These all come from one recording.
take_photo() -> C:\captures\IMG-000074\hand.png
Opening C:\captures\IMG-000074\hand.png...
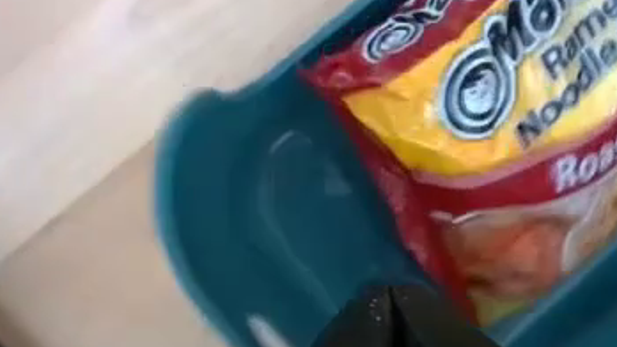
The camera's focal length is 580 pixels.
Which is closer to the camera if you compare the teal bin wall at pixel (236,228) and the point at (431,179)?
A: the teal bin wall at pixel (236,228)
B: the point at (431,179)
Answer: B
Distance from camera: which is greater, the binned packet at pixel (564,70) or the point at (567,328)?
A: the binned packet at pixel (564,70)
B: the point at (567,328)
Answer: B
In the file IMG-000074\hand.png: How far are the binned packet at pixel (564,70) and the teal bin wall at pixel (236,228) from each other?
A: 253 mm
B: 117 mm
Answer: B
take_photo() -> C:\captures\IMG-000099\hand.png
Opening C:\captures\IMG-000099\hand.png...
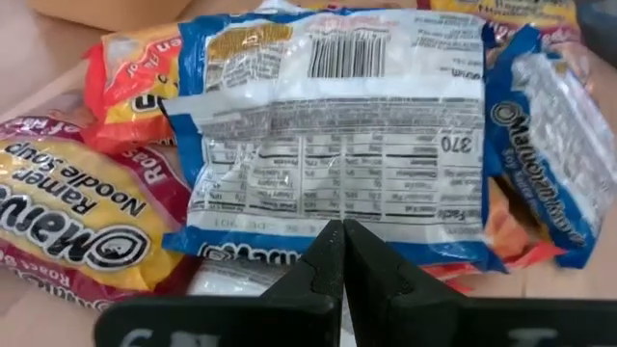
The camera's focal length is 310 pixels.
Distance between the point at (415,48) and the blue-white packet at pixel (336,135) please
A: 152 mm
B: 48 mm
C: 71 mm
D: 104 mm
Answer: B
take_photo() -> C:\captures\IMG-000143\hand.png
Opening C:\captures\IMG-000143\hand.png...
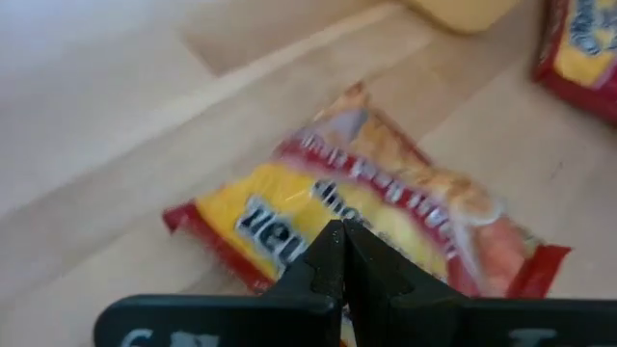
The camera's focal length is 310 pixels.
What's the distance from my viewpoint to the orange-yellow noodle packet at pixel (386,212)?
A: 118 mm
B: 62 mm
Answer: A
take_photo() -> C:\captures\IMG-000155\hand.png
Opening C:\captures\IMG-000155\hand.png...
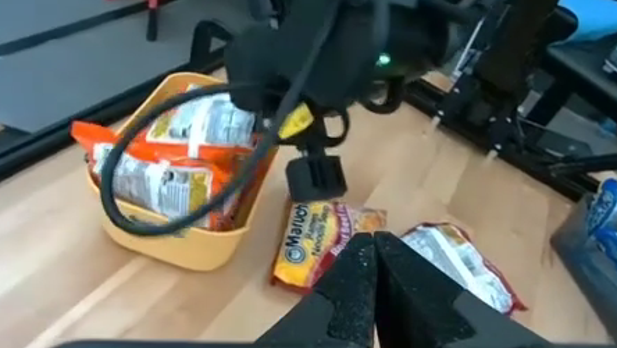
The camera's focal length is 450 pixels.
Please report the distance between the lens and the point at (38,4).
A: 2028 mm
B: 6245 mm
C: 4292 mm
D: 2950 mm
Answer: A
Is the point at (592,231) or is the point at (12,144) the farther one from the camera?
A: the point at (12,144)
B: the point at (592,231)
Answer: B
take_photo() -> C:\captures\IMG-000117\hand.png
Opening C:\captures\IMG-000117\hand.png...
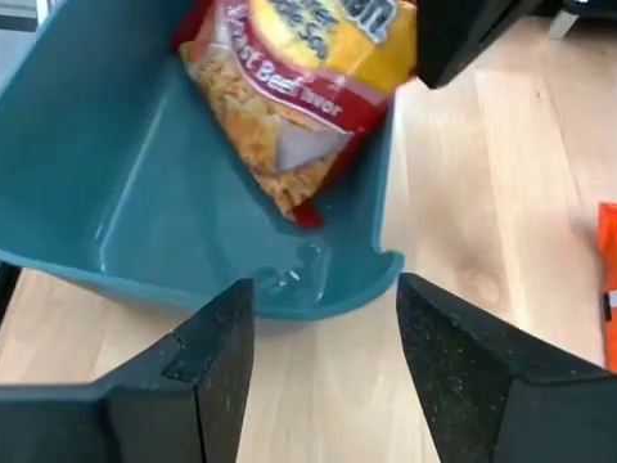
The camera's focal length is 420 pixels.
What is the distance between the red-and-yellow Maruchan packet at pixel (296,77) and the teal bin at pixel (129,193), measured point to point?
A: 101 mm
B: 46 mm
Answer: A
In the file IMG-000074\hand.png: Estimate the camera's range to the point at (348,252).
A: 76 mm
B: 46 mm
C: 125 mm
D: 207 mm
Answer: D
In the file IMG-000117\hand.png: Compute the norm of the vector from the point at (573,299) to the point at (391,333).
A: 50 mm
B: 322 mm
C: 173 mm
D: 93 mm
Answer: D
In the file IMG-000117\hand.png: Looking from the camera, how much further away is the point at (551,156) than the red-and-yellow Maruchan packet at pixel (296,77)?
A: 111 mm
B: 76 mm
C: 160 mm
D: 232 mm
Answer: B
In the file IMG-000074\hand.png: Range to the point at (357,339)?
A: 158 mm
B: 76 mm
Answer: B
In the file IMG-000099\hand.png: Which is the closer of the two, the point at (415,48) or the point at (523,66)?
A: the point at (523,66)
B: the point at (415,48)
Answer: B
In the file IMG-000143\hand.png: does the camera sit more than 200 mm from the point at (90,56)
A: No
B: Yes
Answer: A
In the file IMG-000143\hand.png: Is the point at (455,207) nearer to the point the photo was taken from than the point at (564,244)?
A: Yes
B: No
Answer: A
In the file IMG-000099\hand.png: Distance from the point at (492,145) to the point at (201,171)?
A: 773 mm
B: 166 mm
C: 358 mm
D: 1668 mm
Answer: B
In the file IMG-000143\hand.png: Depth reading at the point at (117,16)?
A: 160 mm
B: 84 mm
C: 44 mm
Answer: A
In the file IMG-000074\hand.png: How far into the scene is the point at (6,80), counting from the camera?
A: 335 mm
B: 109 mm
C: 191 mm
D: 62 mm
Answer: C
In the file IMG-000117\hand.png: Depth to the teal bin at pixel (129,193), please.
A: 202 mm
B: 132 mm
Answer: A
